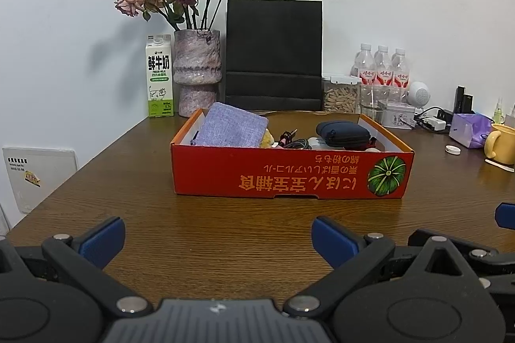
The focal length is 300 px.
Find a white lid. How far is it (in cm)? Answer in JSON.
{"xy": [336, 78], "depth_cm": 72.5}
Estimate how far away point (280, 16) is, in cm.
69.8
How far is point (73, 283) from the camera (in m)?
0.068
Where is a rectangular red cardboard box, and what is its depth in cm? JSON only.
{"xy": [202, 169], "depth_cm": 36.7}
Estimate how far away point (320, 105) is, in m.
0.750
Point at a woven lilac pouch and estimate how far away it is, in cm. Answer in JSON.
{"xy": [228, 126], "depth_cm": 45.3}
